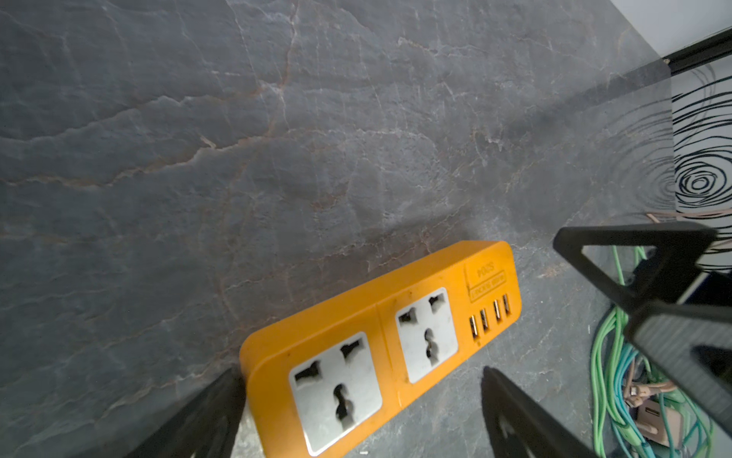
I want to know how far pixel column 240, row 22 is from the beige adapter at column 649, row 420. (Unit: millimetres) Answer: 539 millimetres
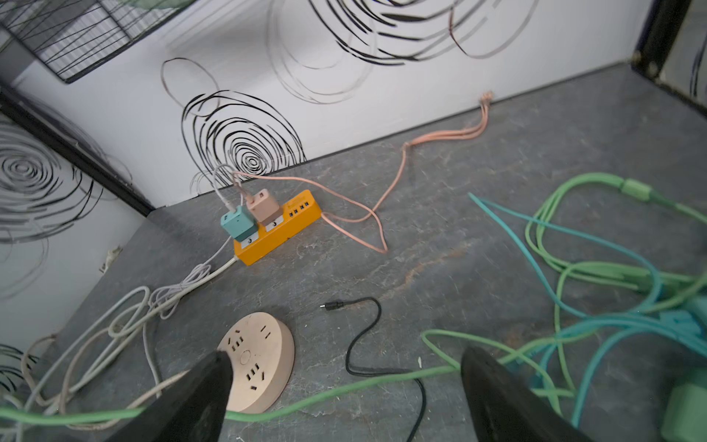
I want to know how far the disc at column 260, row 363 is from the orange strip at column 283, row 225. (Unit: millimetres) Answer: 198 millimetres
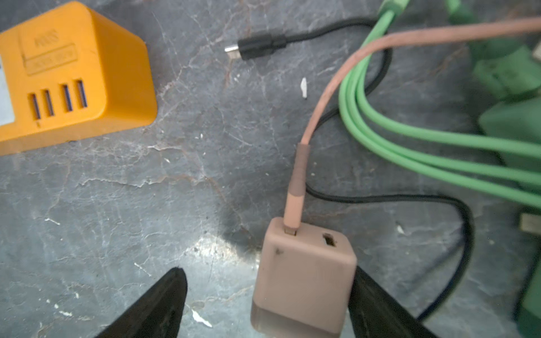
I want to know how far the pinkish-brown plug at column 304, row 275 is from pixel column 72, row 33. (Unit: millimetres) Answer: 143 millimetres
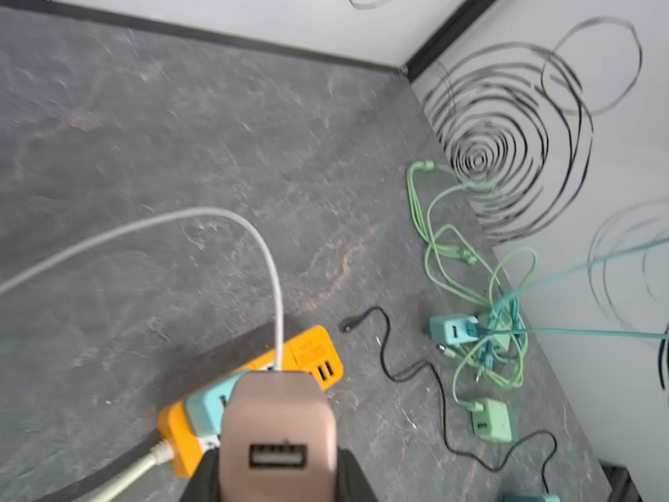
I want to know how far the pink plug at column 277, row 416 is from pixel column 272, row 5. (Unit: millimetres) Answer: 546 millimetres
